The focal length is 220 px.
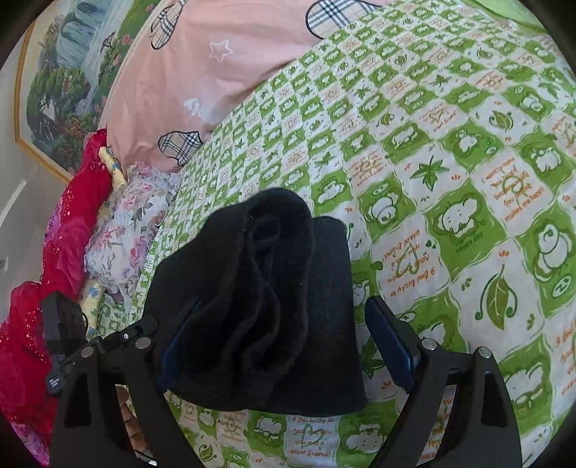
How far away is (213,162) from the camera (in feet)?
1.479

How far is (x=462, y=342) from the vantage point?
0.069 meters

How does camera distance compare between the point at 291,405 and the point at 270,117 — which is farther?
the point at 270,117

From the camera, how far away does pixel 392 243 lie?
12.6 centimetres

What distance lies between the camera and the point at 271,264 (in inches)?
4.82

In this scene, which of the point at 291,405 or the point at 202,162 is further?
the point at 202,162

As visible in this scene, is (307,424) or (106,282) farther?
(106,282)

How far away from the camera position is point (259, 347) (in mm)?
97

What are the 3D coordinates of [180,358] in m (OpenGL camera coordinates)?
(-0.044, -0.051, -0.074)

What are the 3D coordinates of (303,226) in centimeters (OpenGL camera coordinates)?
(1.0, 0.6, -12.7)

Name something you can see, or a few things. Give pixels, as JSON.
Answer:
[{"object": "painting", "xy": [61, 83]}]

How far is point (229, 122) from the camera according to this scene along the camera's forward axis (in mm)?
457

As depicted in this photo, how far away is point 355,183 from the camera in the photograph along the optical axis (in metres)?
0.174

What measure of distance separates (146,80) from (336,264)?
2.109ft

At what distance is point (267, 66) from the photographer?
1.253 feet

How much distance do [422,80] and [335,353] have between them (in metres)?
0.264

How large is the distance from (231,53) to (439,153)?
0.481 m

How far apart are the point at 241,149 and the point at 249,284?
346mm
